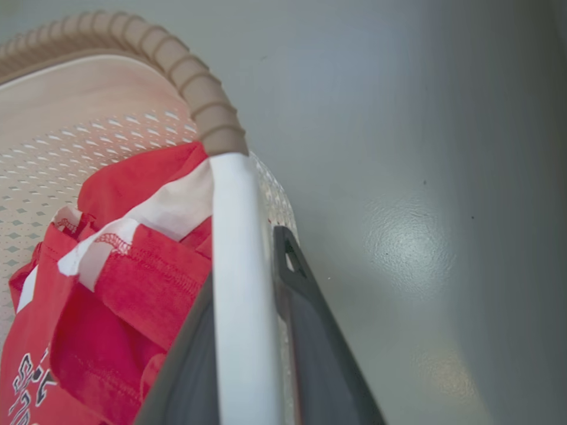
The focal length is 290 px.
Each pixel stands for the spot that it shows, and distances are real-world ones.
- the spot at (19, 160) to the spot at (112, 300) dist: 137 mm
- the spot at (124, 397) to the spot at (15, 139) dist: 168 mm
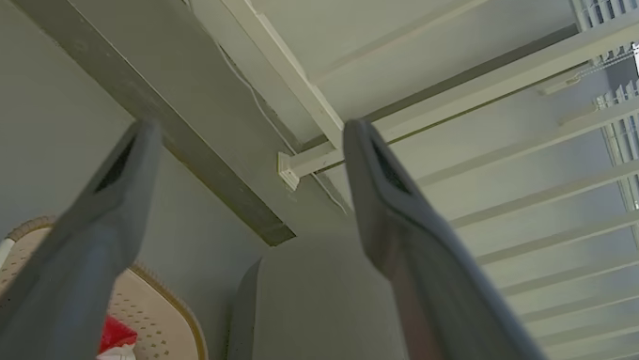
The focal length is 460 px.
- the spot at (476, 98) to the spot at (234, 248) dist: 565 mm
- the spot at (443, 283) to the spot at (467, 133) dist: 1227 mm
